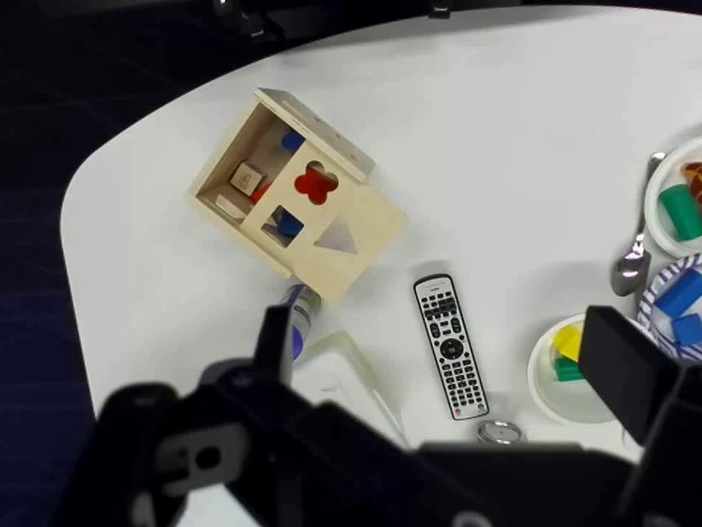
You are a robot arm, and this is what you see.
the surface at <340, 257> or the surface at <336, 358> farther away	The surface at <336, 358>
the surface at <597, 342> range from camera	6 inches
viewer distance to the table at <505, 168>	26 inches
distance from camera to the white bowl at <570, 402>	29 inches
the surface at <115, 206>-the surface at <325, 213> closer to camera	The surface at <325, 213>
